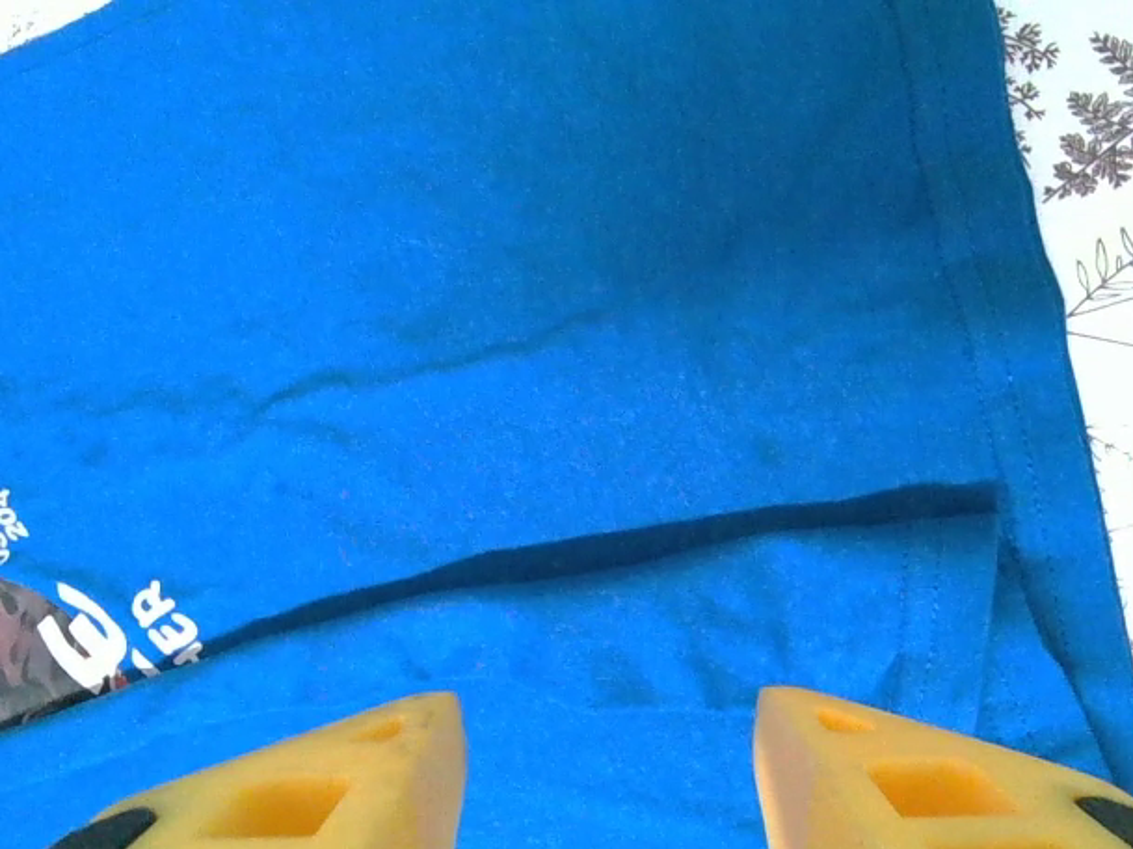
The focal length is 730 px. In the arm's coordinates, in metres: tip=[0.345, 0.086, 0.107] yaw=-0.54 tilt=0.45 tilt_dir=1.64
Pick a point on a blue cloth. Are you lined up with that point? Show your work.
Blue cloth: pixel (585, 367)
Where the gripper would land: (703, 559)
Gap right in the picture ≈ -0.030 m
Gap up in the picture ≈ 0.048 m
Picture right, in the arm's axes = (cos(yaw), sin(yaw)) = (cos(-0.54), sin(-0.54)) = (0.858, -0.514)
Picture up, in the arm's axes = (-sin(yaw), cos(yaw)) = (0.514, 0.858)
Move = gap right × picture right + gap up × picture up = -0.030 × (0.858, -0.514) + 0.048 × (0.514, 0.858) = (-0.001, 0.057) m
Goal = tip + move = (0.345, 0.086) + (-0.001, 0.057) = (0.344, 0.143) m
Length of the move = √((-0.001)² + 0.057²) = 0.057 m
Lined up (within 0.02 m)? 0.057 ≥ 0.02, so no
